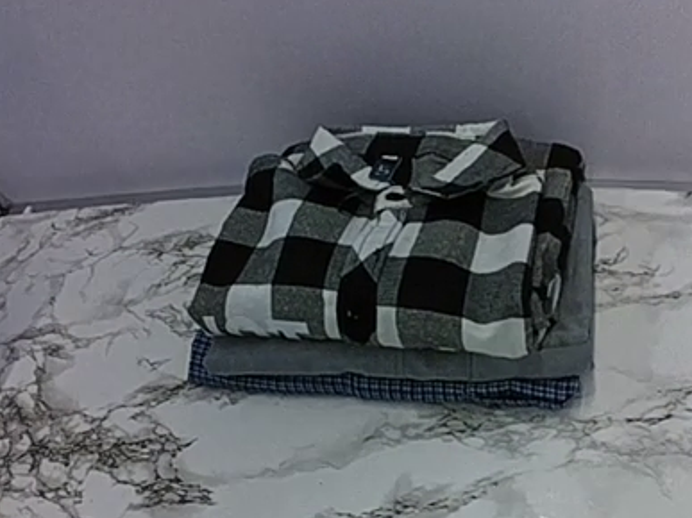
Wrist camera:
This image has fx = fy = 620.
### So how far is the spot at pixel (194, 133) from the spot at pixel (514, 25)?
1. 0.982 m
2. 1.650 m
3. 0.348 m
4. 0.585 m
3

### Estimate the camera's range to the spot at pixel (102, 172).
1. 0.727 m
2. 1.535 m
1

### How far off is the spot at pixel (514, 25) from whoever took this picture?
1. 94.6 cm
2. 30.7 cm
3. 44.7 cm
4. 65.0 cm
3

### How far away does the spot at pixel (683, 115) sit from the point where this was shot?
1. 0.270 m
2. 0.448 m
2

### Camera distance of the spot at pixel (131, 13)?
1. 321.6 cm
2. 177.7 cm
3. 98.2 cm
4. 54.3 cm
4

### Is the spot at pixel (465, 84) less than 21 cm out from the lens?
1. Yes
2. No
2

